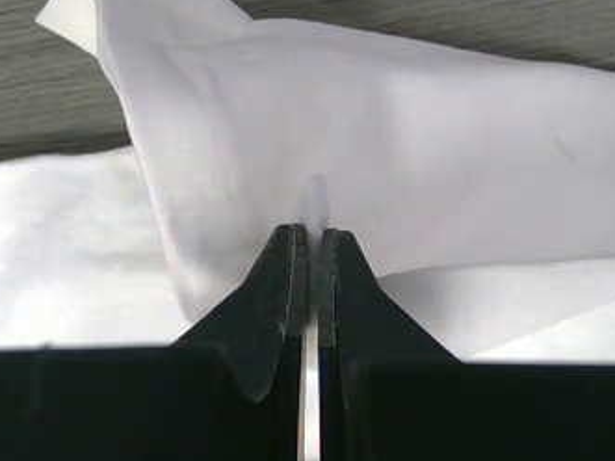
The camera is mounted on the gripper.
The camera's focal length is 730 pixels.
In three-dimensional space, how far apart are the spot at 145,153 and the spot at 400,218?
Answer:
2.8 inches
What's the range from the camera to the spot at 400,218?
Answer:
7.8 inches
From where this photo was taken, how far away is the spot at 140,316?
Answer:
9.2 inches
